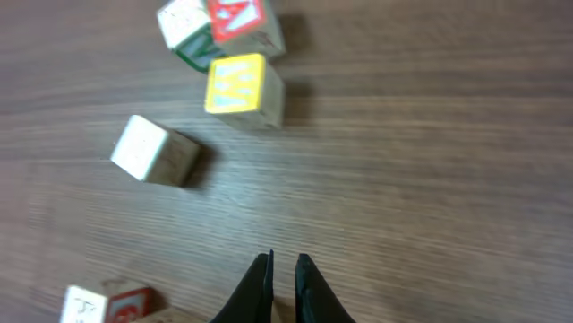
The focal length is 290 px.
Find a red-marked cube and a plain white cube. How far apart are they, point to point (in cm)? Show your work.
Red-marked cube: at (102, 304), depth ≈ 15.0 cm
Plain white cube: at (153, 150), depth ≈ 15.6 cm
Difference in the image plane ≈ 8.4 cm
Depth difference = 15.6 − 15.0 = 0.6 cm
Straight-line distance = √(difference in the image plane² + depth difference²) = √(8.4² + 0.6²) = 8.4 cm
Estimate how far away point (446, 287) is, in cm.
12.3
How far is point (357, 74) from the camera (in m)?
0.156
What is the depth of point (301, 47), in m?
0.171
